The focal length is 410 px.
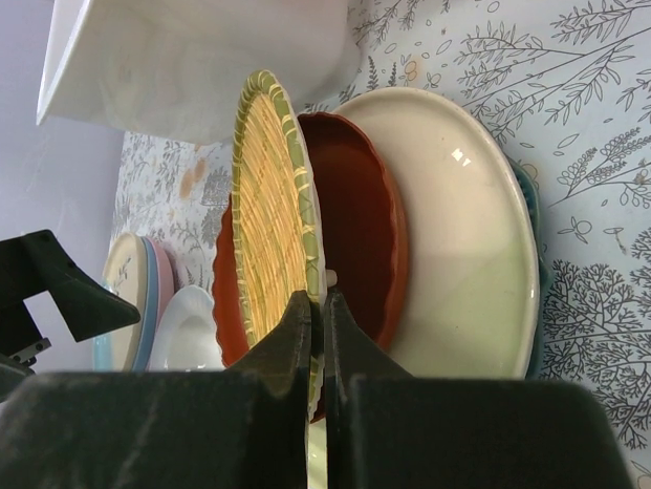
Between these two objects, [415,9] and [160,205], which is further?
[160,205]

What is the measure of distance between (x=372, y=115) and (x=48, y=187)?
78.1 centimetres

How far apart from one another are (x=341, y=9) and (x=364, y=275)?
0.181 m

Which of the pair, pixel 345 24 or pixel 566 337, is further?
pixel 345 24

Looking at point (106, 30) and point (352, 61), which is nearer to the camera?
point (106, 30)

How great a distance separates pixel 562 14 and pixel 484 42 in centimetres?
3.9

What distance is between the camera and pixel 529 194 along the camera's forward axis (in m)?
0.171

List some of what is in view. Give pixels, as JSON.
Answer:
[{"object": "woven yellow plate", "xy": [270, 222]}]

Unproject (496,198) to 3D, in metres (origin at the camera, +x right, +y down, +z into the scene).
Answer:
(0.067, -0.018, 0.161)

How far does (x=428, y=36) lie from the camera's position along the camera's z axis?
0.821 ft

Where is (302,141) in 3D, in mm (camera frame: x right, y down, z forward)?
(-8, -36, 143)

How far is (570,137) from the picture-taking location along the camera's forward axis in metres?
0.180

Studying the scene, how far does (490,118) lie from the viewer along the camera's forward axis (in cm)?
21.2

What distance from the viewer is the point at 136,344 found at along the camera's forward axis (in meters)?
0.449

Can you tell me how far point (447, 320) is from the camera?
0.172 meters

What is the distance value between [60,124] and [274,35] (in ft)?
2.416

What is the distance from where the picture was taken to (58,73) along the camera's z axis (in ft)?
0.851

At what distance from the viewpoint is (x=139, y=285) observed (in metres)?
0.457
